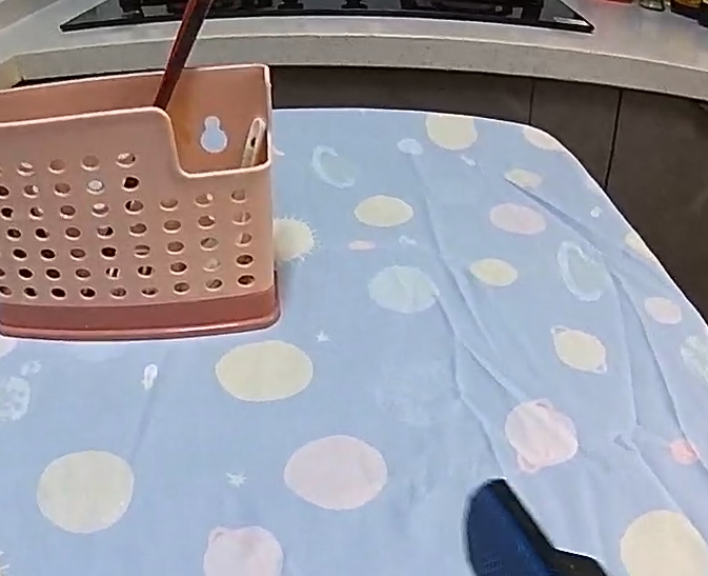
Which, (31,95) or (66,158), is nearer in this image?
(66,158)

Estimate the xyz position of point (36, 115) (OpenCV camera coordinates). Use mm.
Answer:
(-187, -107, 351)

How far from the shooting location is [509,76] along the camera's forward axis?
2.509 ft

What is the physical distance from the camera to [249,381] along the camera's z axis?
354 mm

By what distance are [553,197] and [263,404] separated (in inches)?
13.10

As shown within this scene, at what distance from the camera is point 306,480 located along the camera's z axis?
301 mm

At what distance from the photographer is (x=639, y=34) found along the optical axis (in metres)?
0.850

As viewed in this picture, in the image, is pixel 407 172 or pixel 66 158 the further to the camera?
pixel 407 172

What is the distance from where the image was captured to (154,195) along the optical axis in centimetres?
33.1

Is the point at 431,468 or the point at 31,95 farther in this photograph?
the point at 31,95

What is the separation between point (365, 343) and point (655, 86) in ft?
1.953

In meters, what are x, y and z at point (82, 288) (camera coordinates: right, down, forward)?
(-0.158, -0.001, 0.359)

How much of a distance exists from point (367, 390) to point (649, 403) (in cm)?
16.8

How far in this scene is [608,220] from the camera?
520mm

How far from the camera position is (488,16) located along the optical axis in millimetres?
816

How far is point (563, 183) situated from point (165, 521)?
1.475 feet

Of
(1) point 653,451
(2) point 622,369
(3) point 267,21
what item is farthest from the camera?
(3) point 267,21

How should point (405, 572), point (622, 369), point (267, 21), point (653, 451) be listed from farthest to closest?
point (267, 21) > point (622, 369) > point (653, 451) > point (405, 572)

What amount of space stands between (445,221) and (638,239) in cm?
16.4

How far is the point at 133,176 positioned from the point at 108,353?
11.2 cm

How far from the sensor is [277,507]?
28.8 cm

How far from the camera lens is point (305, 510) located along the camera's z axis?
0.287m

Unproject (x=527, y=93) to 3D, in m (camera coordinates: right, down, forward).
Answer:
(0.224, -0.240, 0.775)
